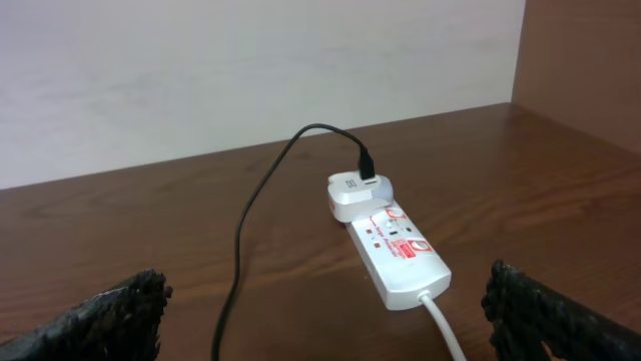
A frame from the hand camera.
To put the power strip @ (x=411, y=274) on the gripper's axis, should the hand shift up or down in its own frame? Down
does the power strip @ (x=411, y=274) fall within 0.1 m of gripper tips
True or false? False
